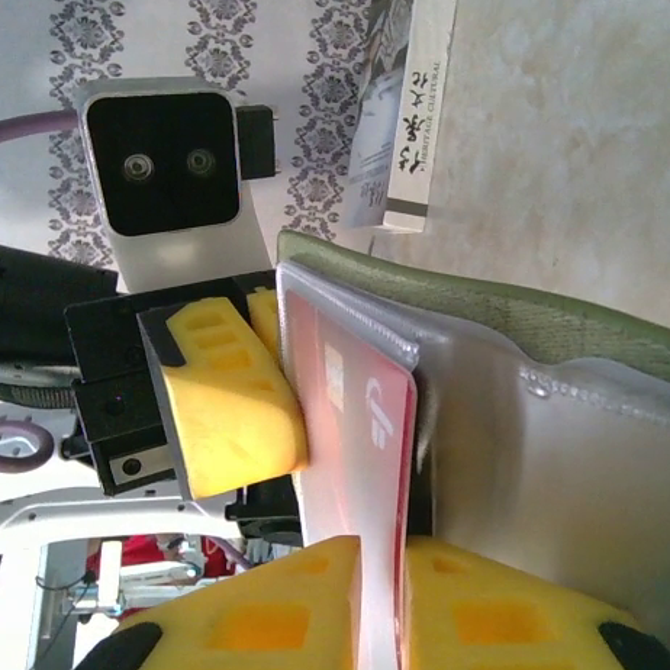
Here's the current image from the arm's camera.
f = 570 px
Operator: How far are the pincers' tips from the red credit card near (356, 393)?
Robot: I'd put it at 1.2 inches.
